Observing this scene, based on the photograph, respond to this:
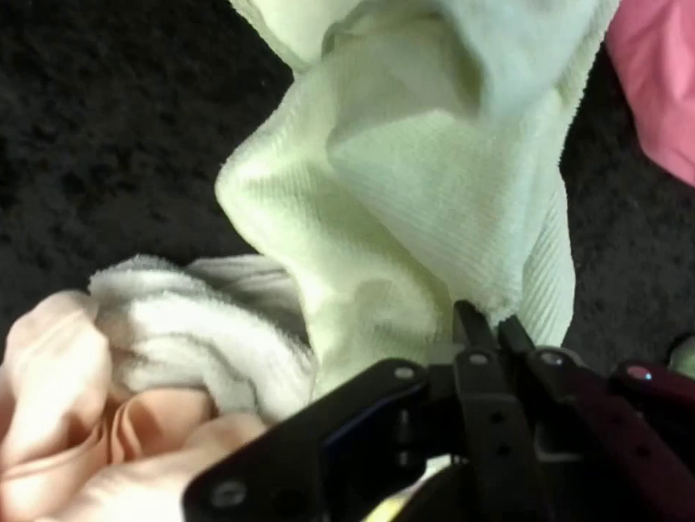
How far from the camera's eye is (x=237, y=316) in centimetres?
25.7

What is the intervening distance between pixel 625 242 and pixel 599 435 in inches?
9.42

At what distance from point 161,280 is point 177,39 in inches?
4.46

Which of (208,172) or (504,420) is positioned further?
(208,172)

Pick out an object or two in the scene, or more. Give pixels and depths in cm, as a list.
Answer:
- green cloth (429,167): 16.2 cm

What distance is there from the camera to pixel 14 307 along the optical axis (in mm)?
309

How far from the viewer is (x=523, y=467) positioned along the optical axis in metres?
0.08

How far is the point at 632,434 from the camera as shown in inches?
3.53

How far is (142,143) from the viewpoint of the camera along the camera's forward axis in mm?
273

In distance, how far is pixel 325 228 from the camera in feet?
0.57

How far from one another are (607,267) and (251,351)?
0.678 feet

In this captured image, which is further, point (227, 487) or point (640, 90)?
point (640, 90)

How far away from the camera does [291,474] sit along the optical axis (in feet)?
0.30

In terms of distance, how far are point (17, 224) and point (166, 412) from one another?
0.13m

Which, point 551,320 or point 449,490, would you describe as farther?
point 551,320

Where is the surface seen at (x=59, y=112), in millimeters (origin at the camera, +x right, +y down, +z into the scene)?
(-138, -71, 267)

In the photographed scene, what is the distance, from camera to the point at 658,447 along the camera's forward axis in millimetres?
86

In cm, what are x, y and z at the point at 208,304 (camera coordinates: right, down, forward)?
(-6.5, 2.0, 25.6)
